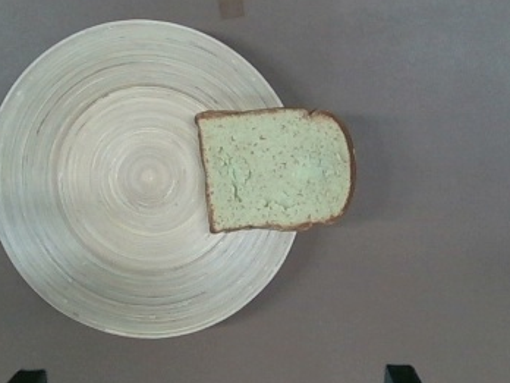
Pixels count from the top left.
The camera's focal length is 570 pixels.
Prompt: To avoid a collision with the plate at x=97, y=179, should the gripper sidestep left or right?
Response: Right.

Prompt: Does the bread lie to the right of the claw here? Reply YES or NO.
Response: YES.

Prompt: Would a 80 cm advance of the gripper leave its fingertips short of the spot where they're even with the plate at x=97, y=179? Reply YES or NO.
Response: NO.

